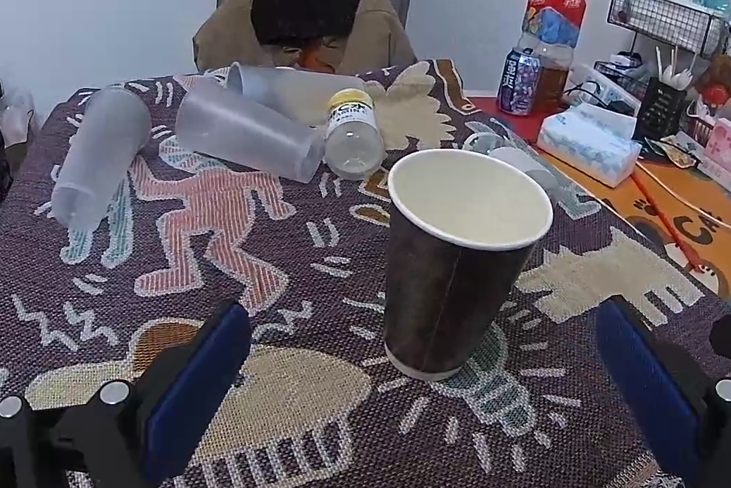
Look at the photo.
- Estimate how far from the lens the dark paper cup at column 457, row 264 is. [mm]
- Roughly 197 mm.
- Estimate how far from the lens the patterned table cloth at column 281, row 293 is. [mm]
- Roughly 311 mm.
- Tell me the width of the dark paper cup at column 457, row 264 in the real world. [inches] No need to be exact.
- Roughly 3 in.
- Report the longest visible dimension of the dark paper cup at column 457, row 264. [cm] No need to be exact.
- Roughly 13 cm.
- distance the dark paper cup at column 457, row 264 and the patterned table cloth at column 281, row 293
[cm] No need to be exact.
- Roughly 17 cm.
